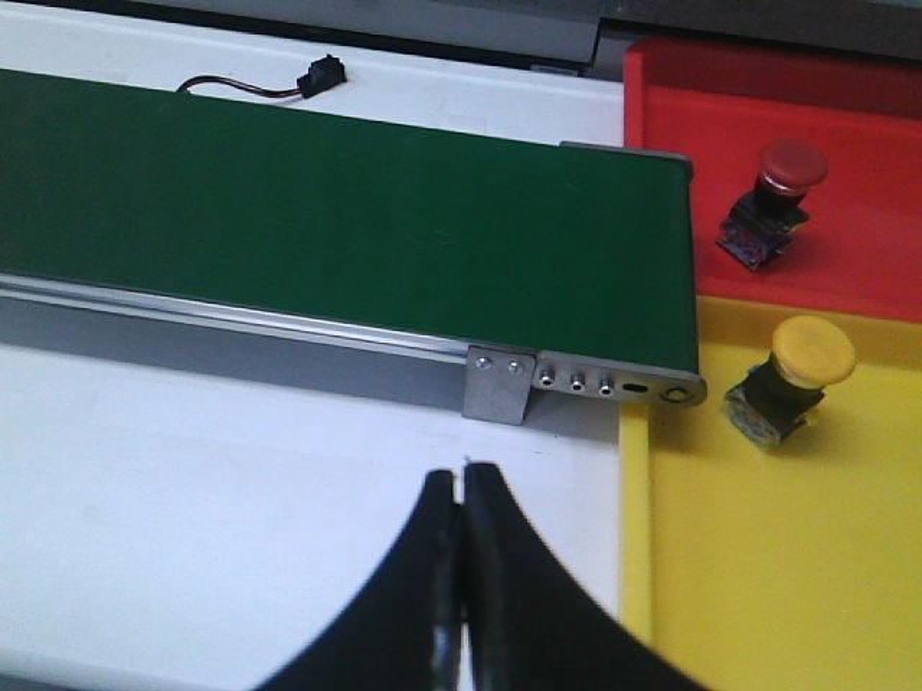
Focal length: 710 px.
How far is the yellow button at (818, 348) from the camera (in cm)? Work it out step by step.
Physical size: about 3.7 cm
Edges: (778, 362), (849, 338)
Size in pixels = sqrt((849 - 778)^2 + (362 - 338)^2) = 75 px
Distance from the camera = focal length * physical size / size in pixels = 710 * 3.7 / 75 = 35.0 cm
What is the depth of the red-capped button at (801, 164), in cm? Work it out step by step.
Physical size: about 3.6 cm
Edges: (761, 164), (827, 164)
Size in pixels = 827 - 761 = 66 px
Distance from the camera = focal length * physical size / size in pixels = 710 * 3.6 / 66 = 38.7 cm
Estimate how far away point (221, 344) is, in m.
0.416
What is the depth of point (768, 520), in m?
0.362
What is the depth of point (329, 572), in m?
0.342
